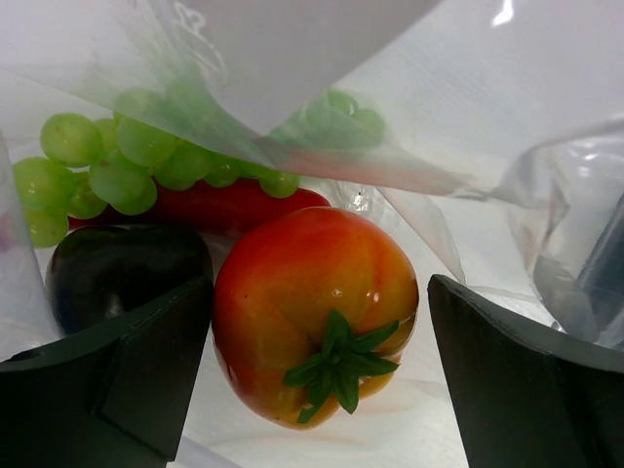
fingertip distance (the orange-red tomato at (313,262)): 3.1 cm
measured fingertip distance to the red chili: 5.1 cm
